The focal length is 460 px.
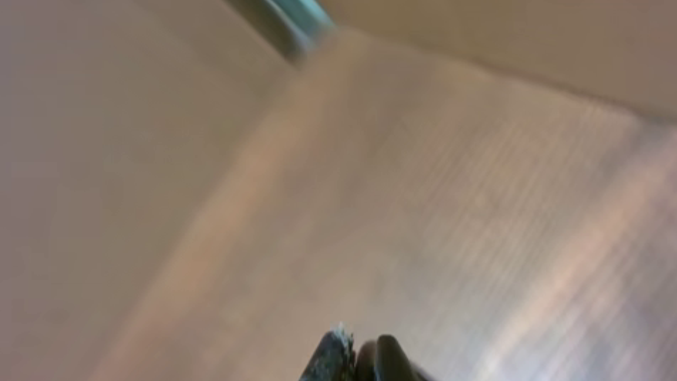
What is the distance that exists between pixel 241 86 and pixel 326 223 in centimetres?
20.8

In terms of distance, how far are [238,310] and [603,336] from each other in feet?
1.062

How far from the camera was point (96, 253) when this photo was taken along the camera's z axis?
1.679 feet

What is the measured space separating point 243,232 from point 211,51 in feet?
0.645

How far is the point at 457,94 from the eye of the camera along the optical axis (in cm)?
42.1

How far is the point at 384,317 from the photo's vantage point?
1.241 ft

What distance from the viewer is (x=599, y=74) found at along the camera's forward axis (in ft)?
1.063

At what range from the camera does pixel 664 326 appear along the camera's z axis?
0.276m

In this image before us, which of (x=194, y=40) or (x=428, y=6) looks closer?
(x=428, y=6)

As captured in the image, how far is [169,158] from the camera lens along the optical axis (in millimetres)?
522

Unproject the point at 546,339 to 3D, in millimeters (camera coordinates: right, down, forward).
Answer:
(144, 103, 309)

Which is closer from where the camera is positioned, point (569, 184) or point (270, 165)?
point (569, 184)

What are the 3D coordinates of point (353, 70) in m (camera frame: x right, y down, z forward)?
(0.017, -0.131, 0.503)

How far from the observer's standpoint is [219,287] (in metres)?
0.489

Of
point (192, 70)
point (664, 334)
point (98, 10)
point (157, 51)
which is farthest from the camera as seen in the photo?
point (192, 70)

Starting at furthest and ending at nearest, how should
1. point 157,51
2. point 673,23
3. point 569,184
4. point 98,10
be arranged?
point 157,51
point 98,10
point 569,184
point 673,23

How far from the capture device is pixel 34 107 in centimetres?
41.9

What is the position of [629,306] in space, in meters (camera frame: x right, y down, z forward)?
(0.192, 0.077, 0.290)

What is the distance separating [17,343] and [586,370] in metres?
0.533

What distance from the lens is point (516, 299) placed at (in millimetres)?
328

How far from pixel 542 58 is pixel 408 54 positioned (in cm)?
15.2

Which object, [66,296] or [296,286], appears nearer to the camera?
[296,286]

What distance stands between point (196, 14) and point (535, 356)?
1.439 feet
